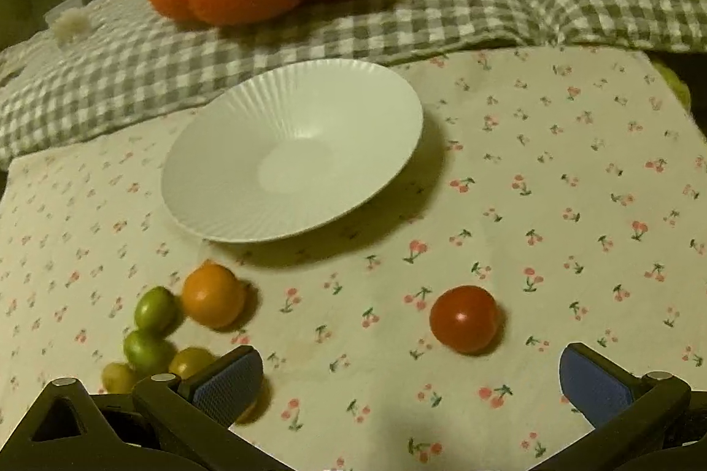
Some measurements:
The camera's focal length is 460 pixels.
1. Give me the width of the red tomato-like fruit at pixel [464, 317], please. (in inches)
1.5 inches
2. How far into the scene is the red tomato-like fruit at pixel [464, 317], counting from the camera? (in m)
0.233 metres
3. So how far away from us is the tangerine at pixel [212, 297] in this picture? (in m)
0.259 metres
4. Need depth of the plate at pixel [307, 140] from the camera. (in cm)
37.6 centimetres
